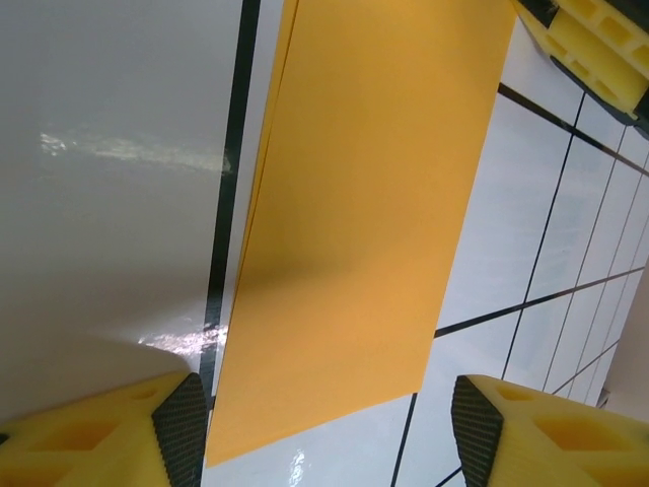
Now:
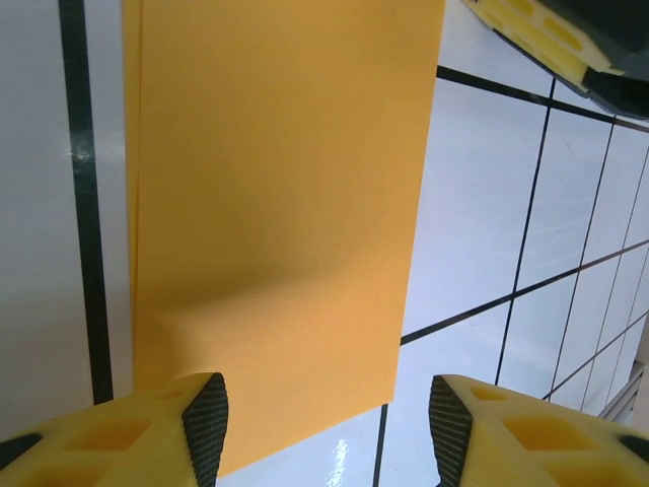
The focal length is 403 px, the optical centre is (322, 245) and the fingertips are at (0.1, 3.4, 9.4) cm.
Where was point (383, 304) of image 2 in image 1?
[426, 297]
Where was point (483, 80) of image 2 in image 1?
[529, 101]
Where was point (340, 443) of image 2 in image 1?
[373, 425]
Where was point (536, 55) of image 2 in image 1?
[590, 82]
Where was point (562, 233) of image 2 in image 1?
[566, 254]
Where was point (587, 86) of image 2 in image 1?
[639, 114]
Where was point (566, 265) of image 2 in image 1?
[565, 284]
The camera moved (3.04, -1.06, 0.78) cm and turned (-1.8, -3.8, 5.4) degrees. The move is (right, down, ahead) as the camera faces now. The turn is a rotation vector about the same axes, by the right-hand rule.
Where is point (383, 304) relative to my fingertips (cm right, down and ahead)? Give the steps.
In image 1: (426, 297)
Lens distortion: small
Corrected for the turn = (426, 297) rotated by (1.8, 3.8, -5.4) degrees = (459, 274)
Disparity in x = 459 - 383 = 76 px
Pixels from centre = 459 - 322 = 137 px
Depth = (focal length * move right - pixels from centre * move ahead) / disparity = (403 * 3.04 - 137 * 0.78) / 76 = (1225.12 - 106.86) / 76 = 1118.26 / 76 = 14.7 cm
Right of the camera = (x - centre x) * depth / focal length = (383 - 322) * 14.7 / 403 = 2.2 cm
Down from the camera = (y - centre y) * depth / focal length = (304 - 245) * 14.7 / 403 = 2.2 cm
Offset = (right, down, depth) - fingertips = (2.2, 2.2, 14.7) - (0.1, 3.4, 9.4) = (2.1, -1.2, 5.3) cm
Would the fingertips close on that exact spot? no
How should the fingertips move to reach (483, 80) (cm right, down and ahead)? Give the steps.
In image 1: (529, 101)
Lens distortion: small
Corrected for the turn = (529, 101) rotated by (1.8, 3.8, -5.4) degrees = (551, 60)
Disparity in x = 551 - 483 = 68 px
Pixels from centre = 551 - 322 = 229 px
Depth = (focal length * move right - pixels from centre * move ahead) / disparity = (403 * 3.04 - 229 * 0.78) / 68 = (1225.12 - 178.62) / 68 = 1046.5 / 68 = 15.4 cm
Right of the camera = (x - centre x) * depth / focal length = (483 - 322) * 15.4 / 403 = 6.2 cm
Down from the camera = (y - centre y) * depth / focal length = (80 - 245) * 15.4 / 403 = -6.3 cm
Offset = (right, down, depth) - fingertips = (6.2, -6.3, 15.4) - (0.1, 3.4, 9.4) = (6.1, -9.7, 6.0) cm
Would the fingertips close on that exact spot? no
